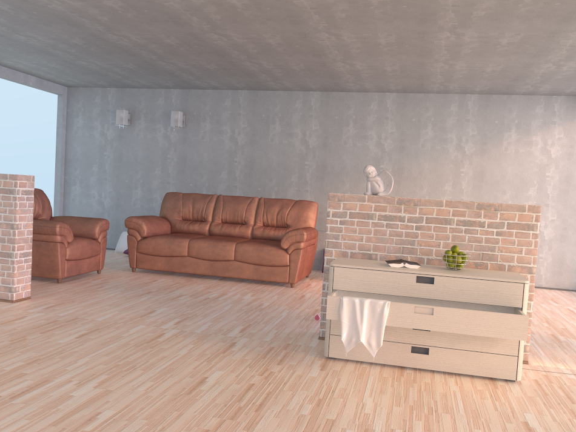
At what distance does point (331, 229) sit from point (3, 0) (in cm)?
329

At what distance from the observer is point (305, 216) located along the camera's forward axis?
6.56 metres

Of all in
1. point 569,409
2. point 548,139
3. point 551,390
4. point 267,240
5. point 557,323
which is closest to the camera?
point 569,409

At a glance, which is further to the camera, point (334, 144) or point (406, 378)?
point (334, 144)

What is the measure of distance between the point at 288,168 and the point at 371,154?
1.18 m

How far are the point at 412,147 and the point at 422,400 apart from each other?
492 cm

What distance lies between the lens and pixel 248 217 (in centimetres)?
668

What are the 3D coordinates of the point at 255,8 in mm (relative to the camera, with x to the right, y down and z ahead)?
(-254, -1631, 4237)

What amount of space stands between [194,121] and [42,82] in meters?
2.26

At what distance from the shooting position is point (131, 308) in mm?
4510

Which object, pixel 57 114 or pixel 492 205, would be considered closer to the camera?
pixel 492 205

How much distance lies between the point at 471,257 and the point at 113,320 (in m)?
2.65

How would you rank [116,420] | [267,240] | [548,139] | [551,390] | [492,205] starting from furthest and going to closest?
[548,139] → [267,240] → [492,205] → [551,390] → [116,420]

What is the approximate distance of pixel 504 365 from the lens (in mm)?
3147

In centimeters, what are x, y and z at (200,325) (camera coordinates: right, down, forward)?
(-66, 83, 408)

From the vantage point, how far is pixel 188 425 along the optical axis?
2.35m

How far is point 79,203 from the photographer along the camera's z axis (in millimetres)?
8430

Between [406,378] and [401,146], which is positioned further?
[401,146]

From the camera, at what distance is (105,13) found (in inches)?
181

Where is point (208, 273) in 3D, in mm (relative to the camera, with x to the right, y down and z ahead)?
(-895, 652, 6095)

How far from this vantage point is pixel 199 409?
2.53m

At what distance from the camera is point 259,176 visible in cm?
773

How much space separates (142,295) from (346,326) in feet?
8.35
